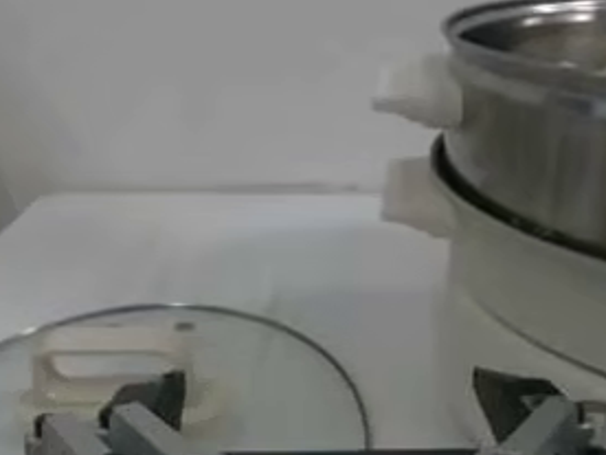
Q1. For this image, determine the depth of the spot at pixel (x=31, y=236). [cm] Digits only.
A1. 68.0

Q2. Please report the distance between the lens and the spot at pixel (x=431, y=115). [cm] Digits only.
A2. 35.8

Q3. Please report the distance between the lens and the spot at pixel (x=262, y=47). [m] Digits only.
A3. 0.709

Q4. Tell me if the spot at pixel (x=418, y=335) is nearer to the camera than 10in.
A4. Nope.

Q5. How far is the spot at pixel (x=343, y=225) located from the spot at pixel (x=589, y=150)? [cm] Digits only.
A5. 41.1

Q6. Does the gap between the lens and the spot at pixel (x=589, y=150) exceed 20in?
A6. Nope.

